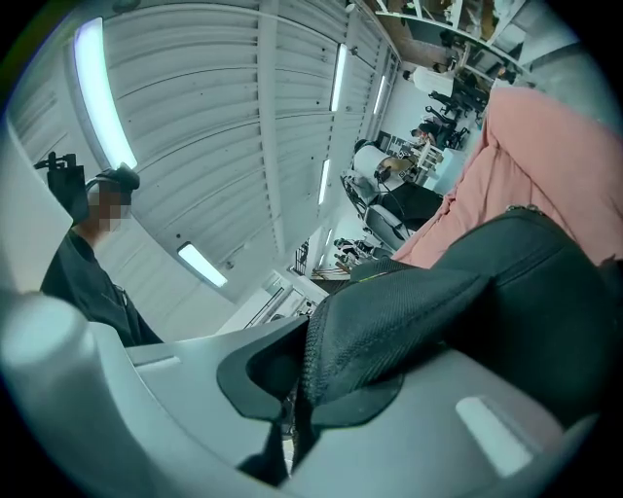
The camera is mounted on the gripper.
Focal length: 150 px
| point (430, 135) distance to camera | 251 cm |
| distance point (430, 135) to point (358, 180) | 362 cm |
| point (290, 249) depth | 455 cm |
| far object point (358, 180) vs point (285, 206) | point (285, 206) |
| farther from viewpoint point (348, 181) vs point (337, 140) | point (337, 140) |
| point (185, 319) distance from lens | 222 cm |
